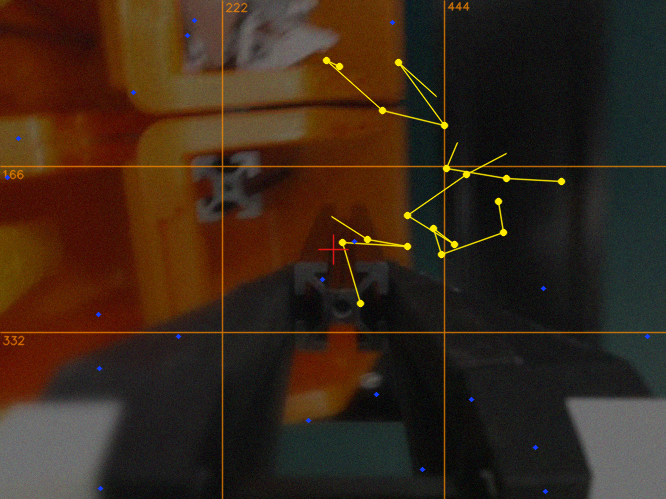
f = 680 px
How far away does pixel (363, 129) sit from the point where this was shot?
0.281 m.
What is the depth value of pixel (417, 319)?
0.115 m.
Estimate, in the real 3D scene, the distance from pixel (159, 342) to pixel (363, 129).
I get 0.201 m.
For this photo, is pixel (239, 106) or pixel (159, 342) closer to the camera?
Pixel (159, 342) sits closer.
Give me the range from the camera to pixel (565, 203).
Roughly 0.329 m.
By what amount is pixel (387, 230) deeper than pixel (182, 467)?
About 0.273 m further away.
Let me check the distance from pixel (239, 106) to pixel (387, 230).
Looks like 0.152 m.
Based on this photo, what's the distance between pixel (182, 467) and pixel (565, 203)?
About 0.293 m apart.
